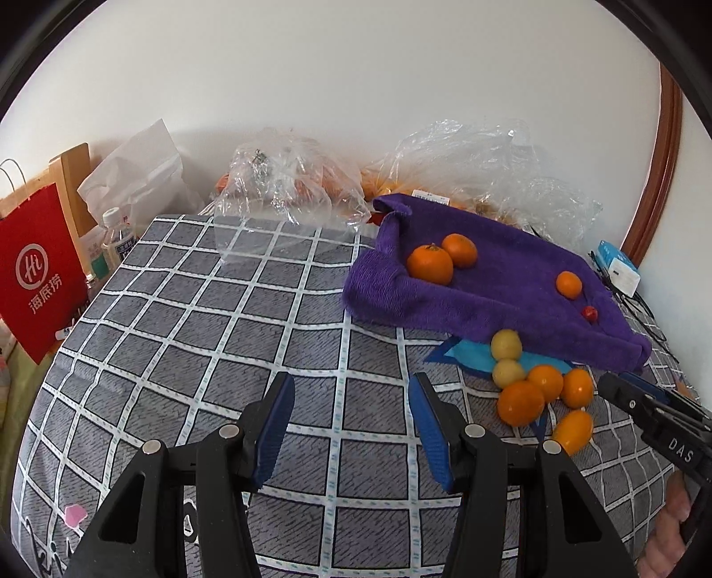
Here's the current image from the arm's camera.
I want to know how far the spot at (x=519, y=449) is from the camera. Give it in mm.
The camera is 65 mm from the spot at (x=519, y=449).

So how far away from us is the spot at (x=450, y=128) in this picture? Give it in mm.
334 mm from the camera.

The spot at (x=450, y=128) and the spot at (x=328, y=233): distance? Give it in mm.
They're about 268 mm apart.

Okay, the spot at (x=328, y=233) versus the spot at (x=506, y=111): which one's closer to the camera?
The spot at (x=328, y=233), by the look of it.

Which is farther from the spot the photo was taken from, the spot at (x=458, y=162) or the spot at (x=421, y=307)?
The farther one is the spot at (x=458, y=162).

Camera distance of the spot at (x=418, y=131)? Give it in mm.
About 360 mm.

